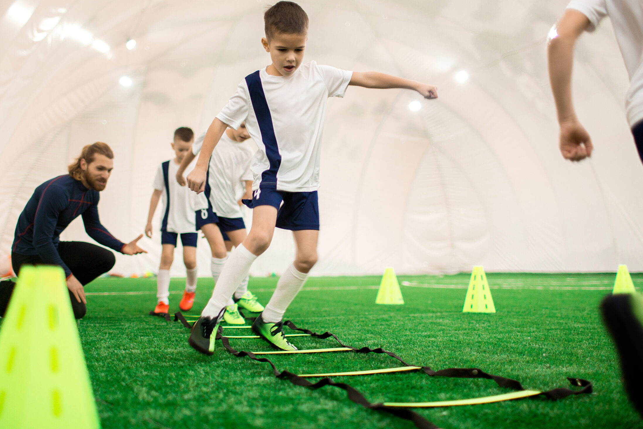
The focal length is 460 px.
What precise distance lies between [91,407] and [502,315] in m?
4.09

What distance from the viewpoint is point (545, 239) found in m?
14.8

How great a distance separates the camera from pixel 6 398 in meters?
0.91

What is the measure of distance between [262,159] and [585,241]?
14.0 m

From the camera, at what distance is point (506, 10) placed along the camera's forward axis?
10.6m

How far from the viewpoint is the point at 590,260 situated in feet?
45.9

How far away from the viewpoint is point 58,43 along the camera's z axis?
7.75 metres

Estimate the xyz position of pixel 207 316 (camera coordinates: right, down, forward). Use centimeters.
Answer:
(-57, 50, 226)

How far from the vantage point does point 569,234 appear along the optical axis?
1426cm

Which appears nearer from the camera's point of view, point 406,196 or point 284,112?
point 284,112

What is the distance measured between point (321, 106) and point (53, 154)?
481 inches

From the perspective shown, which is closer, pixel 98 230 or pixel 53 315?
pixel 53 315

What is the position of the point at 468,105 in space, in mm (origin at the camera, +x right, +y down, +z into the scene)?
(4510, -3336, 14323)

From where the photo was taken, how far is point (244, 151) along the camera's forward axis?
187 inches

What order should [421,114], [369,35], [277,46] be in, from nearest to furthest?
[277,46] < [369,35] < [421,114]

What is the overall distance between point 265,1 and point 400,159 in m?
7.46

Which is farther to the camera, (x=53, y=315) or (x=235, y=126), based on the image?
(x=235, y=126)

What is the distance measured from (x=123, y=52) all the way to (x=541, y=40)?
9942 millimetres

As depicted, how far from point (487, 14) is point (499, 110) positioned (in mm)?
3662

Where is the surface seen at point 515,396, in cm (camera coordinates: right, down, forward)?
(65, 61, 158)

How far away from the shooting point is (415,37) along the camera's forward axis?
1259 centimetres

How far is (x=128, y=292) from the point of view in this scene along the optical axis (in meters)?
7.21

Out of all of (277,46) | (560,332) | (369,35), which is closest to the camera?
(277,46)
